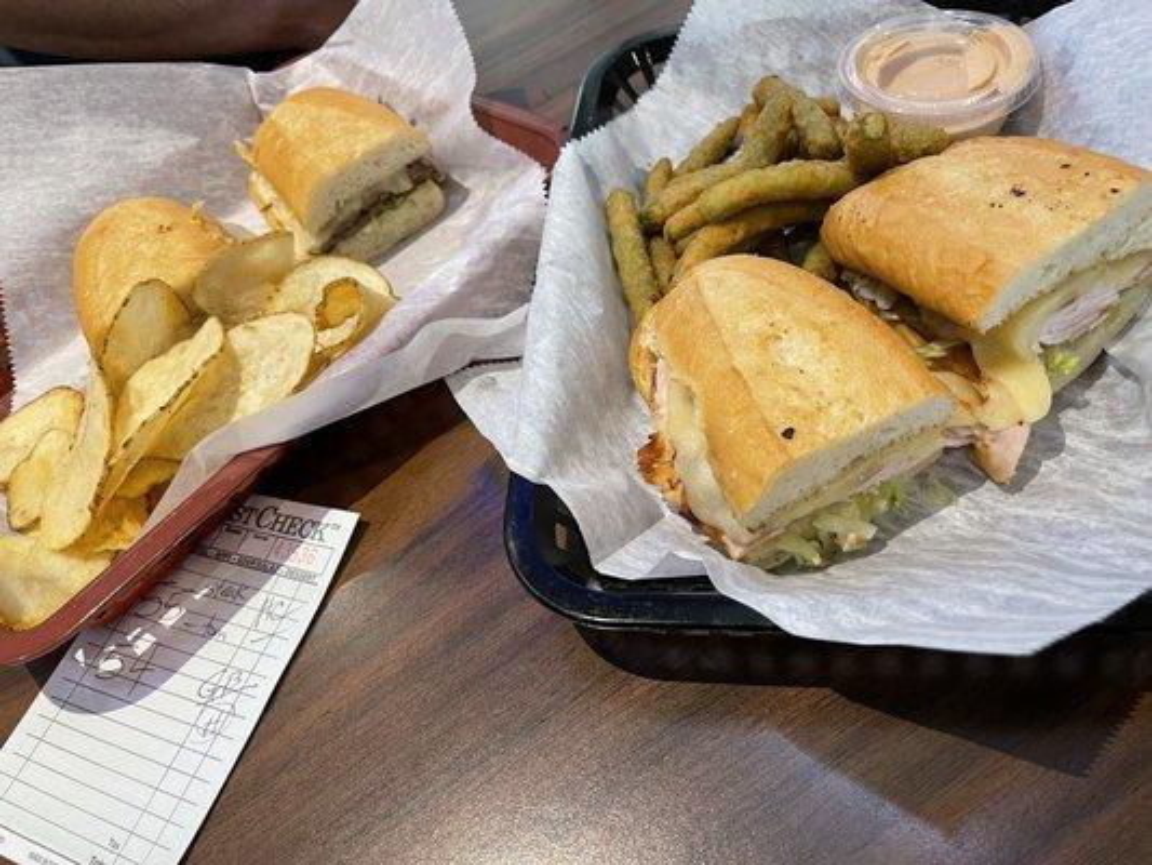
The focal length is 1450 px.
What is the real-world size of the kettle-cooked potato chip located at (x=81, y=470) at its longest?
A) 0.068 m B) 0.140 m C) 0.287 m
A
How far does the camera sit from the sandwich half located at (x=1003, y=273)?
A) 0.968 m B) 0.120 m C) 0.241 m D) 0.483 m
D
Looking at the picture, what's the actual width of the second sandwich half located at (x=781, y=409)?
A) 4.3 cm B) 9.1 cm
B
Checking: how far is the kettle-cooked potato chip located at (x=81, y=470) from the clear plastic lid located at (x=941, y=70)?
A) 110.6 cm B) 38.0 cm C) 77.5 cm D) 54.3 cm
B
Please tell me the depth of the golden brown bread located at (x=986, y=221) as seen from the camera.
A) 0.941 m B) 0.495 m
B
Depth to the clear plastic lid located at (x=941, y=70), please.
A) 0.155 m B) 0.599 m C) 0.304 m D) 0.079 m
B
